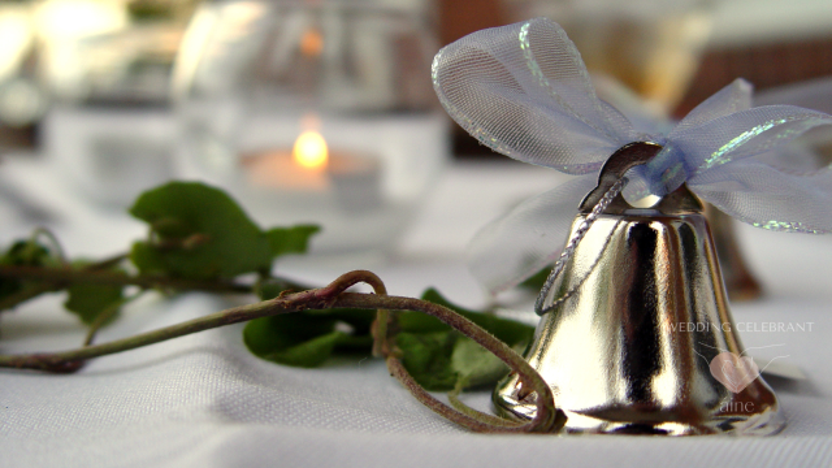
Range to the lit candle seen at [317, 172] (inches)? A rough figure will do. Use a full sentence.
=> The lit candle seen at [317, 172] has a depth from the camera of 12 inches.
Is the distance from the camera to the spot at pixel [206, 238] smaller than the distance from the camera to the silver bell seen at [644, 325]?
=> no
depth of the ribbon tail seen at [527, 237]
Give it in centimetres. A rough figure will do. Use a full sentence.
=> The estimated depth of the ribbon tail seen at [527, 237] from the camera is 17 centimetres.
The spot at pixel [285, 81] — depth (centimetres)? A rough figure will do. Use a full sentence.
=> From the viewpoint of this photo, the spot at pixel [285, 81] is 31 centimetres away.
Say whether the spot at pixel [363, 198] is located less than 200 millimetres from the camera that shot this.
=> no
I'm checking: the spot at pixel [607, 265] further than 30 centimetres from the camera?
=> no
